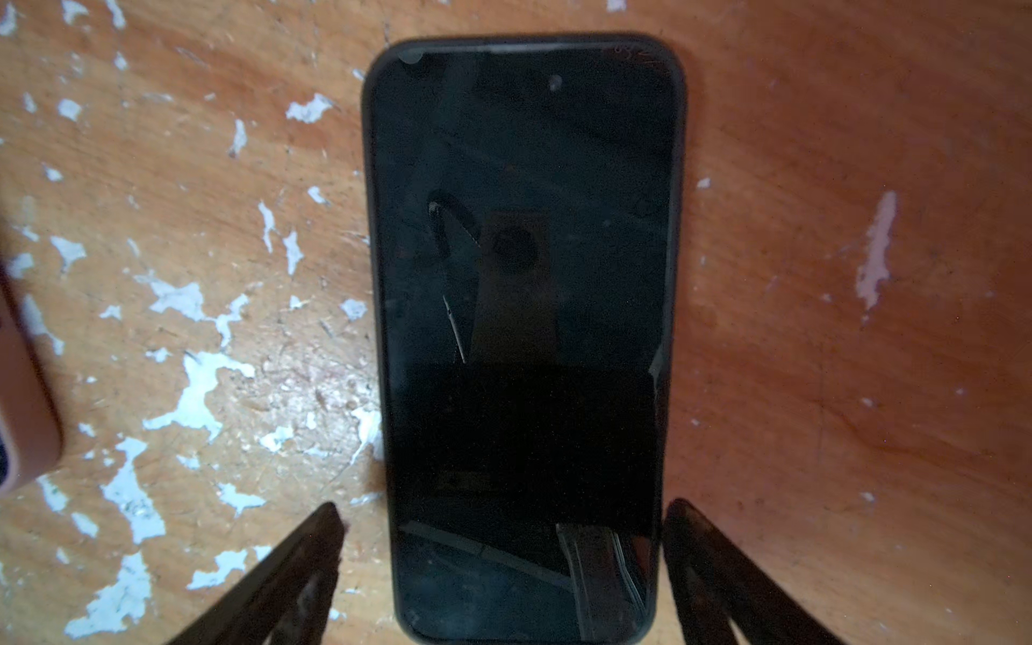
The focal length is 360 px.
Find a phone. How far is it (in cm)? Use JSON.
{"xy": [524, 137], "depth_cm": 8.9}
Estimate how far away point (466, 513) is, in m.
0.10
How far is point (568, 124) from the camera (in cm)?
8.8
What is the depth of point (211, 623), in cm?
6.1
